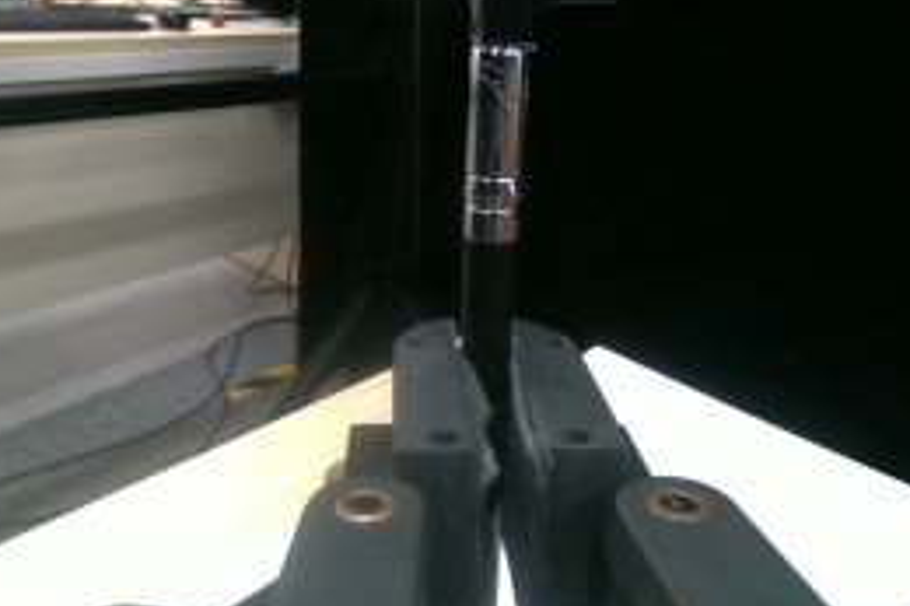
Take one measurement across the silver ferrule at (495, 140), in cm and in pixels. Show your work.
Real span ~ 2.2 cm
Edge pixels: (490, 241), (501, 48)
Apparent span = sqrt((501 - 490)**2 + (241 - 48)**2) = 193 px
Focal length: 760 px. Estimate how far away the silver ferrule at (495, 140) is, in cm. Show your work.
Depth = focal length * real span / apparent span = 760 * 2.2 / 193 = 8.7 cm
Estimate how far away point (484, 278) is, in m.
0.093
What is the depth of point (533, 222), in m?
1.307
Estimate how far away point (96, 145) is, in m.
1.385
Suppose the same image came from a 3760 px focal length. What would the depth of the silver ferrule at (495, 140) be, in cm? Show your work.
Depth = focal length * real span / apparent span = 3760 * 2.2 / 193 = 42.9 cm
